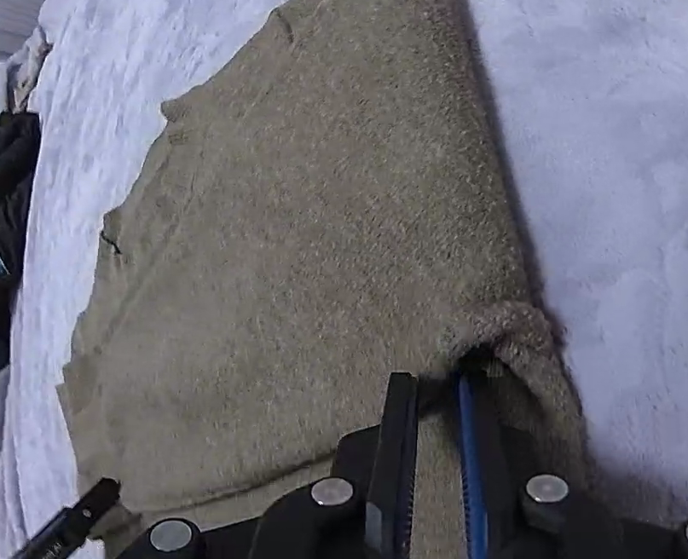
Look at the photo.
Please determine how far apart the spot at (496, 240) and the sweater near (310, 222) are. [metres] 0.070m
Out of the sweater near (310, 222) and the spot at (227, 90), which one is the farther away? the spot at (227, 90)
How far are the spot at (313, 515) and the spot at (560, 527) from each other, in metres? 0.038m
